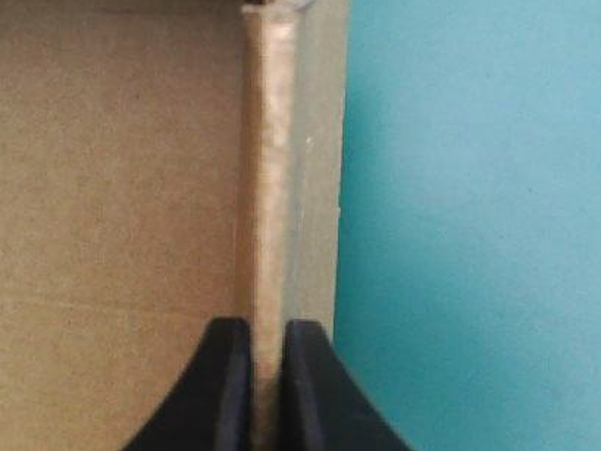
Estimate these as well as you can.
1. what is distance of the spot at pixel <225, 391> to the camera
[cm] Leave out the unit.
9.5
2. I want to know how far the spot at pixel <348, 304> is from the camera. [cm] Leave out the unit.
23.6
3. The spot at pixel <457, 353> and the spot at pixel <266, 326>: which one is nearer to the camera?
spot at pixel <266, 326>
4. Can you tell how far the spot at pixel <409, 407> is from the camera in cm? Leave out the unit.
23.2
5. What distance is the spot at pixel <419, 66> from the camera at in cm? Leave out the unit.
23.3
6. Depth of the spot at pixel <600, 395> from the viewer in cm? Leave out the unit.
22.4
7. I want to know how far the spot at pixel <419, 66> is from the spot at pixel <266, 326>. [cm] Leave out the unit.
15.1
